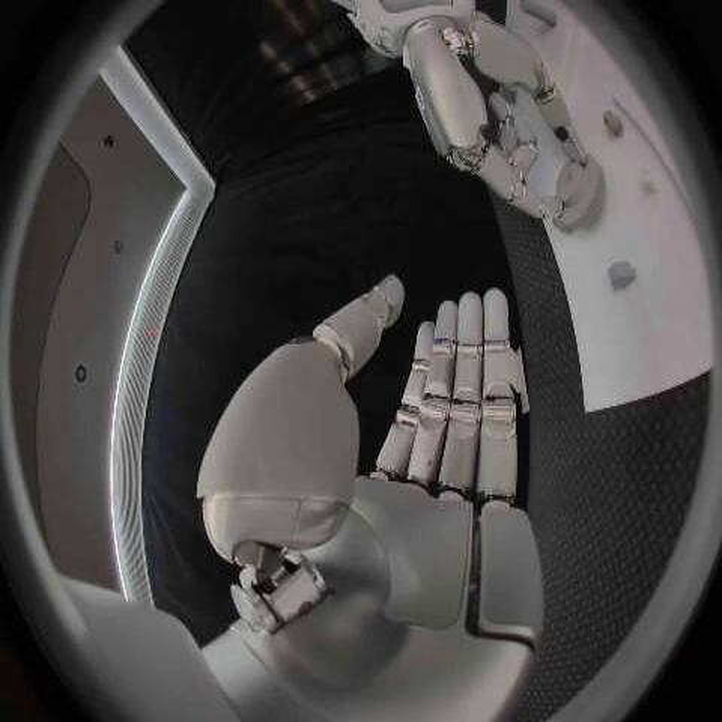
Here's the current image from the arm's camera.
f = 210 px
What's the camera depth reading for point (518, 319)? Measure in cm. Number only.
27.9
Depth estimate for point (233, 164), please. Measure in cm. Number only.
107.0
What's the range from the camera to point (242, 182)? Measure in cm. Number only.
103.9
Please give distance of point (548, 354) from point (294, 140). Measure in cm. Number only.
150.8
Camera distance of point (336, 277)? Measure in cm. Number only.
66.4
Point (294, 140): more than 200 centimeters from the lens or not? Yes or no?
no
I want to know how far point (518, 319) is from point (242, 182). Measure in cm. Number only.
161.6
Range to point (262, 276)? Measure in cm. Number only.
76.8
